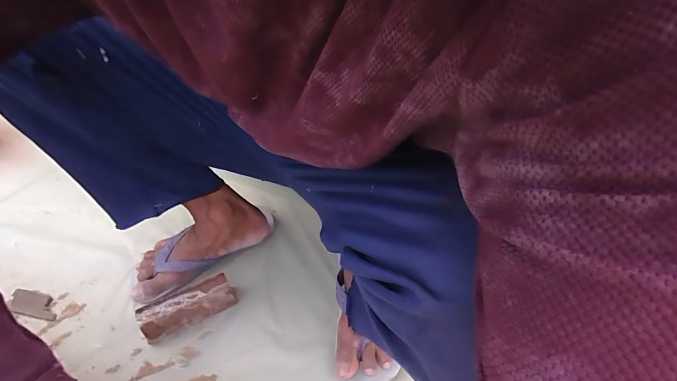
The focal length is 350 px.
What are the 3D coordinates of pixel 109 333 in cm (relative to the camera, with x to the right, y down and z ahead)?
(-33.1, 20.7, 50.6)

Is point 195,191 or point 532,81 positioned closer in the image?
point 532,81

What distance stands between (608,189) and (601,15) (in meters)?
0.042

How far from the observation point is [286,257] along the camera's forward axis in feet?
2.002

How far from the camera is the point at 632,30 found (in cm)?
8.0

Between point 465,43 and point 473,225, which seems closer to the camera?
point 465,43

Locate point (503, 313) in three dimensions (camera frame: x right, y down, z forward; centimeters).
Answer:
(5.0, 3.7, 10.6)

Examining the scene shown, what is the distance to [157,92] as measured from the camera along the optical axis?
0.397 metres

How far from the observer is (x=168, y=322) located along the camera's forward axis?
48.6 cm

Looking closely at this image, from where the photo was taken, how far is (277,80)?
24.0cm

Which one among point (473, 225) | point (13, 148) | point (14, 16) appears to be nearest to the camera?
point (473, 225)

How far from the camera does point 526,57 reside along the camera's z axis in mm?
98

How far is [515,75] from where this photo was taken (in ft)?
0.334

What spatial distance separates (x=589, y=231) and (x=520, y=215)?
1.9cm

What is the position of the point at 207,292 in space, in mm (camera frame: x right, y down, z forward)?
(-185, 144, 496)

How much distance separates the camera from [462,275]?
141 millimetres

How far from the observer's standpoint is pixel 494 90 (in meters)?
0.109

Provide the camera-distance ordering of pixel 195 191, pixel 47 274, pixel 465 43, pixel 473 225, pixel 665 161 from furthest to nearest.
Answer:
1. pixel 47 274
2. pixel 195 191
3. pixel 473 225
4. pixel 465 43
5. pixel 665 161

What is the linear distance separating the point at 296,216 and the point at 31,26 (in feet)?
1.593

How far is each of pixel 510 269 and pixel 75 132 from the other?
0.461 metres

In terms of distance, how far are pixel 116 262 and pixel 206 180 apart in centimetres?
24.0

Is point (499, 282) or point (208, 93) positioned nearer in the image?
point (499, 282)

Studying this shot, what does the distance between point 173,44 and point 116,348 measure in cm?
45.9
